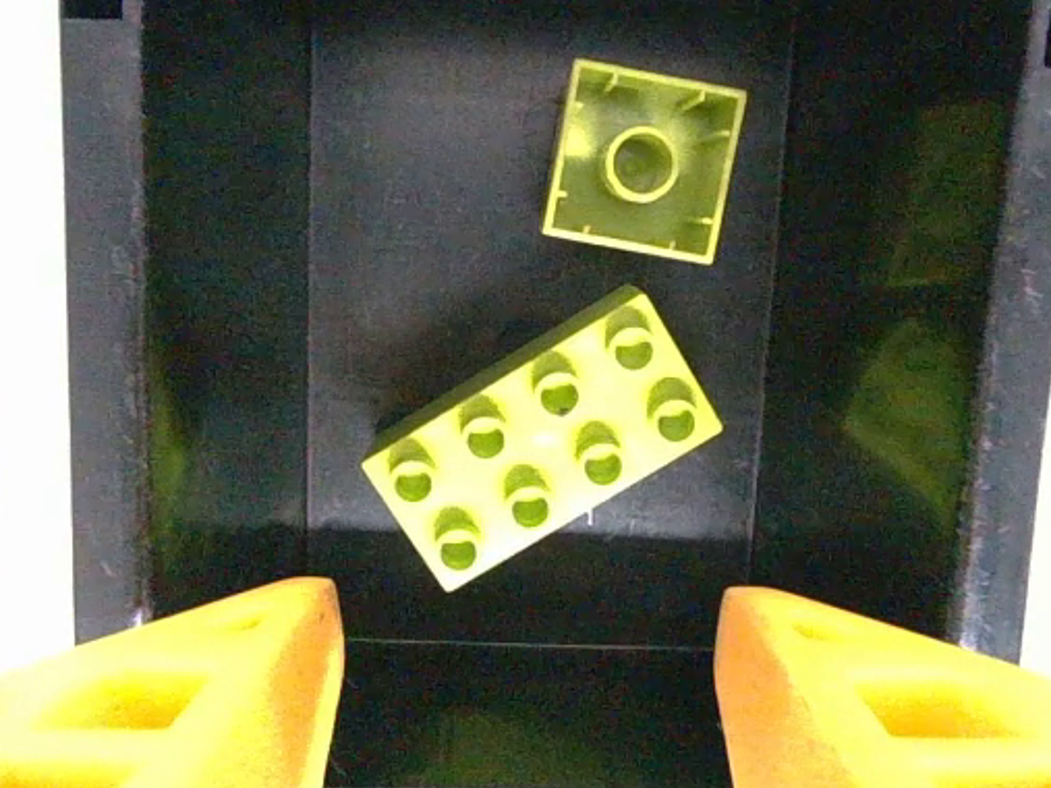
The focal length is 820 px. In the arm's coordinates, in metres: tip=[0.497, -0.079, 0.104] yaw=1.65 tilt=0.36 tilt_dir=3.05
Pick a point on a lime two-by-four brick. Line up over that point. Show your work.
Lime two-by-four brick: pixel (544, 440)
Where the gripper would land: (511, 477)
Offset right in the picture ~ 0.007 m
Offset up in the picture ~ 0.007 m
Picture right, in the arm's axes = (cos(yaw), sin(yaw)) = (cos(1.65), sin(1.65)) = (-0.079, 0.997)
Picture up, in the arm's axes = (-sin(yaw), cos(yaw)) = (-0.997, -0.079)
Move = offset right * picture right + offset up * picture up = 0.007 * (-0.079, 0.997) + 0.007 * (-0.997, -0.079) = (-0.008, 0.006) m
Target = tip + move = (0.497, -0.079) + (-0.008, 0.006) = (0.489, -0.073) m
Length of the move = sqrt((-0.008)**2 + 0.006**2) = 0.010 m
Already lined up (within 0.02 m)? 0.010 < 0.02, so yes
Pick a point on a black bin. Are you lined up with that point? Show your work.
Black bin: pixel (104, 278)
Where the gripper would land: (511, 477)
Offset right in the picture ~ -0.050 m
Offset up in the picture ~ 0.040 m
Picture right, in the arm's axes = (cos(yaw), sin(yaw)) = (cos(1.65), sin(1.65)) = (-0.079, 0.997)
Picture up, in the arm's axes = (-sin(yaw), cos(yaw)) = (-0.997, -0.079)
Move = offset right * picture right + offset up * picture up = -0.050 * (-0.079, 0.997) + 0.040 * (-0.997, -0.079) = (-0.036, -0.053) m
Target = tip + move = (0.497, -0.079) + (-0.036, -0.053) = (0.461, -0.132) m
Length of the move = sqrt((-0.036)**2 + (-0.053)**2) = 0.064 m
Lined up (within 0.02 m)? 0.064 >= 0.02, so no
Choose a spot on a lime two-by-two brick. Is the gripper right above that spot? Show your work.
Lime two-by-two brick: pixel (639, 160)
Where the gripper would land: (511, 477)
Offset right in the picture ~ 0.024 m
Offset up in the picture ~ 0.060 m
Picture right, in the arm's axes = (cos(yaw), sin(yaw)) = (cos(1.65), sin(1.65)) = (-0.079, 0.997)
Picture up, in the arm's axes = (-sin(yaw), cos(yaw)) = (-0.997, -0.079)
Move = offset right * picture right + offset up * picture up = 0.024 * (-0.079, 0.997) + 0.060 * (-0.997, -0.079) = (-0.062, 0.019) m
Target = tip + move = (0.497, -0.079) + (-0.062, 0.019) = (0.435, -0.060) m
Length of the move = sqrt((-0.062)**2 + 0.019**2) = 0.065 m
Lined up (within 0.02 m)? 0.065 >= 0.02, so no
